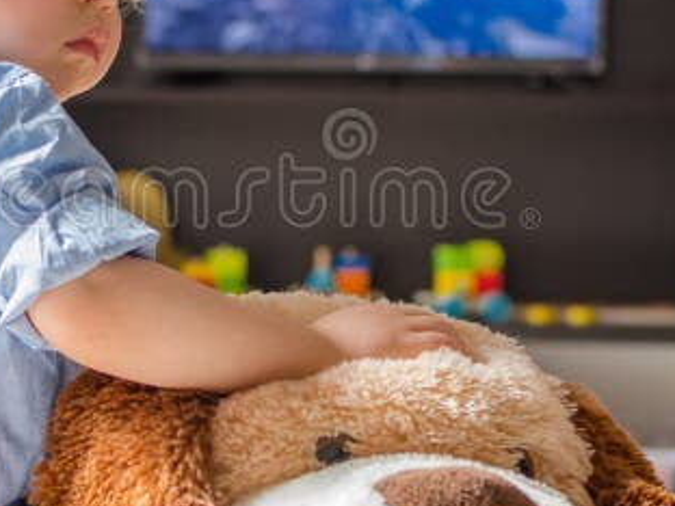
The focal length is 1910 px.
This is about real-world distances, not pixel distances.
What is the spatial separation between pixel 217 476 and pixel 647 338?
245 cm

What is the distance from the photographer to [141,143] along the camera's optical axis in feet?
11.7

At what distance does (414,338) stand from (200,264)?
2.51 meters

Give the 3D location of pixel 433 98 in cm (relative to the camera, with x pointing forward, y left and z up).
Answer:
(326, -16, 26)

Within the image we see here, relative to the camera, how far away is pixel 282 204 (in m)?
3.56

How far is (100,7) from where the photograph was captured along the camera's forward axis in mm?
962

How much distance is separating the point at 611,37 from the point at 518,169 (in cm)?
30

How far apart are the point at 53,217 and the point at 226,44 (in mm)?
2636

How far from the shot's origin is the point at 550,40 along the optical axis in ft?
11.1

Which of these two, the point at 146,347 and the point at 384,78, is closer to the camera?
the point at 146,347

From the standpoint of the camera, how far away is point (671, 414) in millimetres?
3470

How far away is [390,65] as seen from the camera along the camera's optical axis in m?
3.38

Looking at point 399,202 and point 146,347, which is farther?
point 399,202

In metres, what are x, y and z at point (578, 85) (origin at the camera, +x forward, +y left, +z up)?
(3.49, -0.44, 0.31)

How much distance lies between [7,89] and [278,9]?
259 cm

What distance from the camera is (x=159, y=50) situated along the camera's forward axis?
341 centimetres

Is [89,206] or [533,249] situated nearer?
[89,206]

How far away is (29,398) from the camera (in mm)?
864

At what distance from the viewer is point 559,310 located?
3380mm

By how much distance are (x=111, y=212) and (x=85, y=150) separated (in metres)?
0.04

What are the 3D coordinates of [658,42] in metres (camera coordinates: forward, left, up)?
(3.54, -0.59, 0.39)
